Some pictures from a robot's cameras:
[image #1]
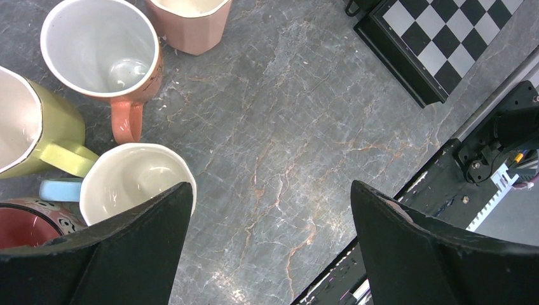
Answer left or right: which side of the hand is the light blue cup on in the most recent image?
Left

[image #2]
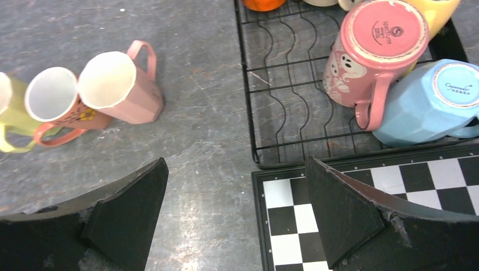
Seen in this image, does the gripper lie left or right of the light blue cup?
Left

